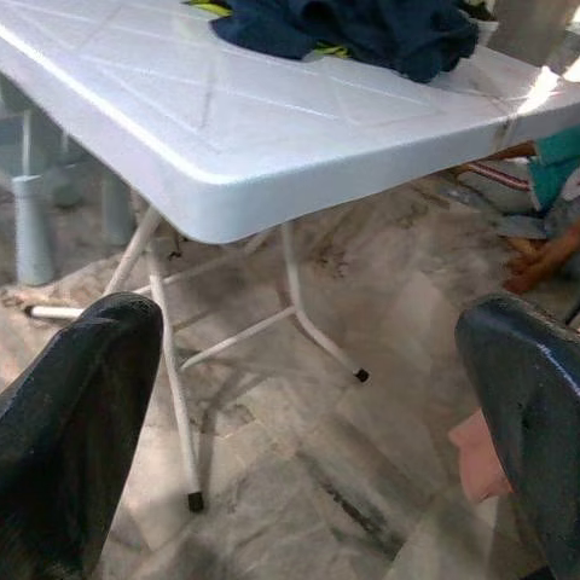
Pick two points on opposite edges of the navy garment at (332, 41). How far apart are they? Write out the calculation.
Physical size: about 30.0 cm
Opposite edges: (228, 41), (476, 41)
Size in the image = 476 - 228 = 248 px
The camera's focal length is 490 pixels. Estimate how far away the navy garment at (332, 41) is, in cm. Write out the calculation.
Distance from the camera = focal length * physical size / size in the image = 490 * 30.0 / 248 = 59.3 cm
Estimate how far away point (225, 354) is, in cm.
113.8
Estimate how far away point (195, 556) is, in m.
0.822
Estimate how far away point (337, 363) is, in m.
1.210
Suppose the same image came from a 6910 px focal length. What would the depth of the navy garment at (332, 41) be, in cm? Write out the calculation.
Distance from the camera = focal length * physical size / size in the image = 6910 * 30.0 / 248 = 835.9 cm
